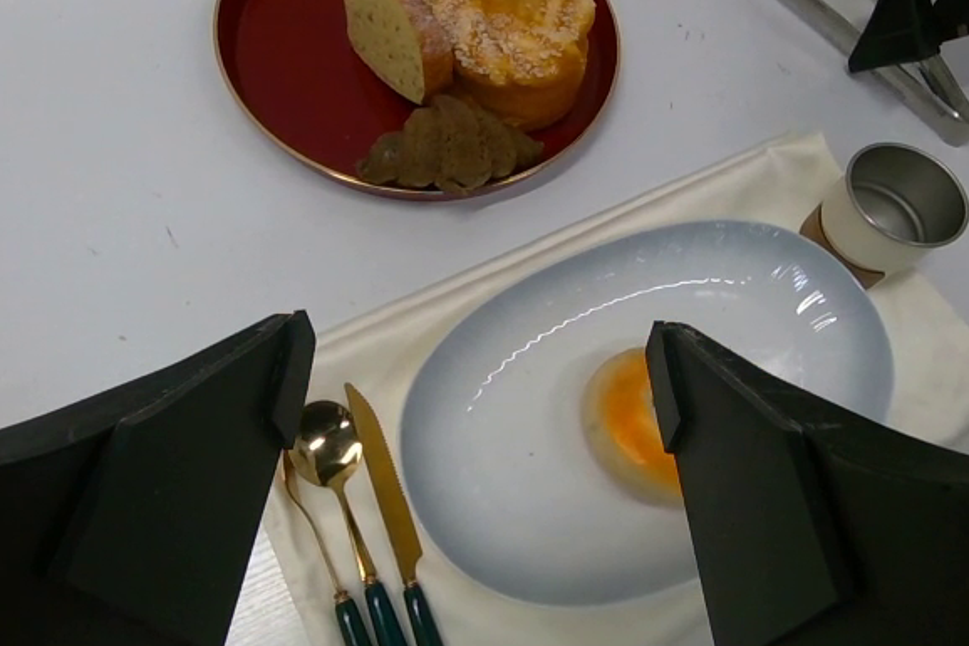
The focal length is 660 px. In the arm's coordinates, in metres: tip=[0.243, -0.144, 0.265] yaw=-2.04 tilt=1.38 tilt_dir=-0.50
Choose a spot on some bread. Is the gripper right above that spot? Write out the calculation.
Bread: at (396, 36)
Where the gripper would land: (429, 494)
Gap right in the image ~ -0.040 m
Gap up in the image ~ 0.276 m
Image right, in the arm's axes = (cos(yaw), sin(yaw)) = (cos(-2.04), sin(-2.04)) = (-0.452, -0.892)
Image up, in the arm's axes = (-sin(yaw), cos(yaw)) = (0.892, -0.452)
Move = gap right * image right + gap up * image up = -0.040 * (-0.452, -0.892) + 0.276 * (0.892, -0.452) = (0.264, -0.089) m
Target = tip + move = (0.243, -0.144) + (0.264, -0.089) = (0.507, -0.233) m
Distance to move = sqrt(0.264**2 + (-0.089)**2) = 0.279 m
Lined up (within 0.02 m)? 0.279 >= 0.02, so no
